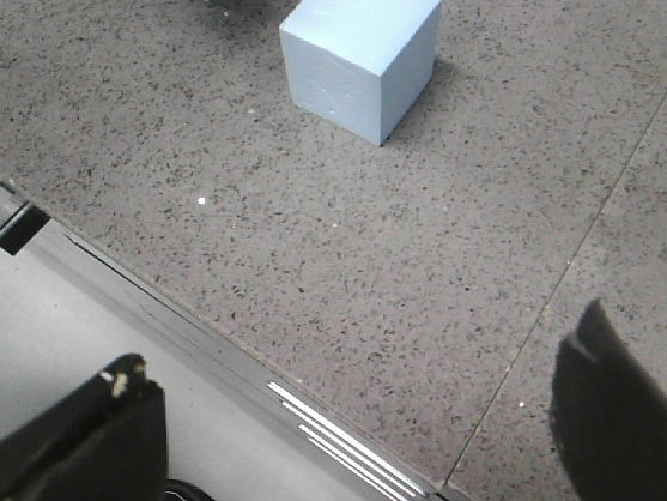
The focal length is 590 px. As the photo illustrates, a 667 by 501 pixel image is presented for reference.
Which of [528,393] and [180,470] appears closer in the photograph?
[528,393]

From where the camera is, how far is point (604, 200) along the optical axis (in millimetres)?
302

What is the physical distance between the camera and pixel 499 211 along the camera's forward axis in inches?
11.92

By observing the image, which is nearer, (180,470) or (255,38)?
(255,38)

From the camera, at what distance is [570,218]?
0.979ft

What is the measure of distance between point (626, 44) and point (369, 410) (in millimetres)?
260

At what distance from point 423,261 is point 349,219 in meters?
0.04

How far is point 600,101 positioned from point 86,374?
43.44 inches

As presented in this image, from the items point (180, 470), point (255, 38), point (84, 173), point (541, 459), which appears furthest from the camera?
point (180, 470)

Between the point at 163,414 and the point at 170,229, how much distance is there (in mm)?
201

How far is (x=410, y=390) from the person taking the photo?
0.27 metres

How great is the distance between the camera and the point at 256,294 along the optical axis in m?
0.29

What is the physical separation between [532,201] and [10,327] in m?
1.20

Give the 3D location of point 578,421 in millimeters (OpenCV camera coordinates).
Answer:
(43, 30, 104)

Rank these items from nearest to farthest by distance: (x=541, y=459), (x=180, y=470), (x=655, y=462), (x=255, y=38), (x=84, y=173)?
(x=655, y=462), (x=541, y=459), (x=84, y=173), (x=255, y=38), (x=180, y=470)

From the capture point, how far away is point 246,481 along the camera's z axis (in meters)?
1.08

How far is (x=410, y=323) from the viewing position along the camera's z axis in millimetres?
280

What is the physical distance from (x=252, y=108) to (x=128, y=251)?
106 mm

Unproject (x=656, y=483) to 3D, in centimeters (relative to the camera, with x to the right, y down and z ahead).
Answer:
(4.4, 3.1, 8.1)

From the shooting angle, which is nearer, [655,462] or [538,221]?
[655,462]

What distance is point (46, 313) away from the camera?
48.39 inches

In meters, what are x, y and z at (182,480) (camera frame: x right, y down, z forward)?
(-0.271, 0.411, 1.086)

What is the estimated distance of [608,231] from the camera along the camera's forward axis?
294 millimetres
